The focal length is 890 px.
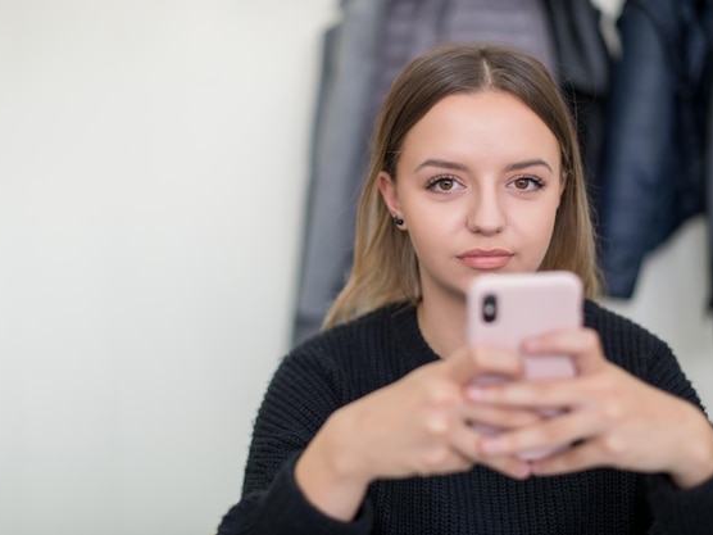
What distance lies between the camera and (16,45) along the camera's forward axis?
1670 mm

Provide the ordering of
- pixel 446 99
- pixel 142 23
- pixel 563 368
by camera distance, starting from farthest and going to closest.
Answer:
pixel 142 23 > pixel 446 99 > pixel 563 368

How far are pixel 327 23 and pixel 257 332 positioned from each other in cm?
67

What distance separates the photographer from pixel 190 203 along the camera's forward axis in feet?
5.96

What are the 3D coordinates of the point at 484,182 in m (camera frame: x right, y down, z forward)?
(0.12, -0.08, 0.87)

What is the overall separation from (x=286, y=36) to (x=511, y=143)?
3.43 ft

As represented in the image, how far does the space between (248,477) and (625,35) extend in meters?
1.21

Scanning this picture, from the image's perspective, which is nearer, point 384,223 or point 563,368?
point 563,368

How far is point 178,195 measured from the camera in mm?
1810

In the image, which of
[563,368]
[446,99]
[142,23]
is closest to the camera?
[563,368]

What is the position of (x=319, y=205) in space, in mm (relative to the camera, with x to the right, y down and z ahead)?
(-70, -117, 1693)

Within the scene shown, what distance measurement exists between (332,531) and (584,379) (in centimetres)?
23

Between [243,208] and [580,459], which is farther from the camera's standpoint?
[243,208]

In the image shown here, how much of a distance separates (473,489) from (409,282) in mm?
281

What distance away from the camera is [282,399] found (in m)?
0.97

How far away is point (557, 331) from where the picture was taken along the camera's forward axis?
24.2 inches

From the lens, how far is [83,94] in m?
1.73

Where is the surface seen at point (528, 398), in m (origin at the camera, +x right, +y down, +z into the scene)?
(0.12, 0.09, 0.61)

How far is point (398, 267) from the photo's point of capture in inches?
44.2

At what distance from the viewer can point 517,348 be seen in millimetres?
618

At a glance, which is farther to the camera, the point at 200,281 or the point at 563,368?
the point at 200,281

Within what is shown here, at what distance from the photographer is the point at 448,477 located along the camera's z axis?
94 cm

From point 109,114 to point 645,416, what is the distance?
4.48 feet
